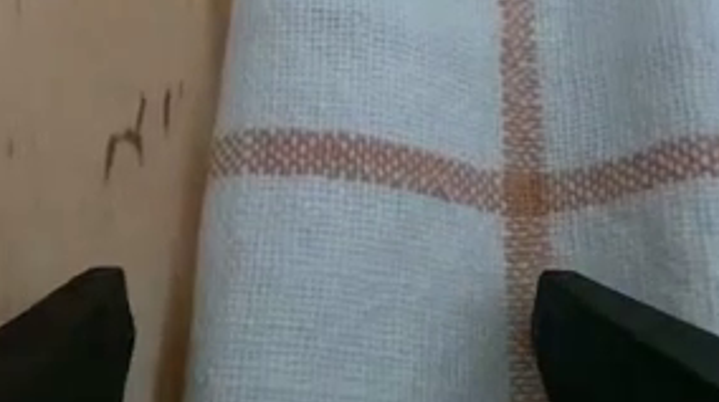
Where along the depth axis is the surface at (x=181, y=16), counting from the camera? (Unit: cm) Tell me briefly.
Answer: 12.0 cm.
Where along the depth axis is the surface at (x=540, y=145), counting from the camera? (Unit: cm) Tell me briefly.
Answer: 12.8 cm.
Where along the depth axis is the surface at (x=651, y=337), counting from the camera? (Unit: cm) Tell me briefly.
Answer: 8.7 cm.
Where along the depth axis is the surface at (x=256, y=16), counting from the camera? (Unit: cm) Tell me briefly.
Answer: 11.3 cm.
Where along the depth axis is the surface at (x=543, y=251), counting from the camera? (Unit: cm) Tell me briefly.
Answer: 12.3 cm.
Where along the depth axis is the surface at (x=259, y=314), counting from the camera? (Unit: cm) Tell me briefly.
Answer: 10.3 cm.
